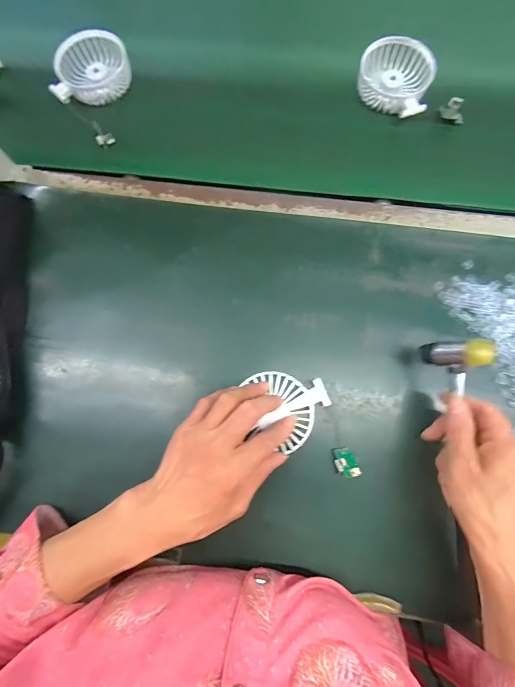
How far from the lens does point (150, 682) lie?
200 mm

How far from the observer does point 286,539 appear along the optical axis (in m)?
0.339

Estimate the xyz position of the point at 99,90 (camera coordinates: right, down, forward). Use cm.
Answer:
(-20.1, -32.1, 41.5)

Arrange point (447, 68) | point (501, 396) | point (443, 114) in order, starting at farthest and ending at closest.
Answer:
point (447, 68)
point (443, 114)
point (501, 396)

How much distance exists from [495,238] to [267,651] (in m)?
0.456

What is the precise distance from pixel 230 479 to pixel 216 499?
1.9 cm

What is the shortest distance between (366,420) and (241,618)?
0.680 feet

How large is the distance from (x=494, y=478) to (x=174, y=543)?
257mm

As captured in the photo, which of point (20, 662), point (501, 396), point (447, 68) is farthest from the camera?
point (447, 68)

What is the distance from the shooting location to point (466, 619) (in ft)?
1.005

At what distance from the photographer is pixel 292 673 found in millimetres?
215

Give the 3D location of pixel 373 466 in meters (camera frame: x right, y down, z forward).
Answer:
(0.123, 0.130, 0.346)

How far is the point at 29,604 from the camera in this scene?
25.1 cm

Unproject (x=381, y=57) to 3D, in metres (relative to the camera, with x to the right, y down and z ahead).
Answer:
(0.157, -0.362, 0.412)

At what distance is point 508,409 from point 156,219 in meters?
0.446

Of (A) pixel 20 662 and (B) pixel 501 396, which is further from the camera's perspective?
(B) pixel 501 396

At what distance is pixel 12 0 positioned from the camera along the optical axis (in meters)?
0.468

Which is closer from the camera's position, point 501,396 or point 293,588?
point 293,588

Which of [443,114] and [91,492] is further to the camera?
[443,114]

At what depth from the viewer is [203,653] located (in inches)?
8.57

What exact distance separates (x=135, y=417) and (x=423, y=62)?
0.560 meters

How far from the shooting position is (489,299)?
14.14 inches

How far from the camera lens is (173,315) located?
1.265ft
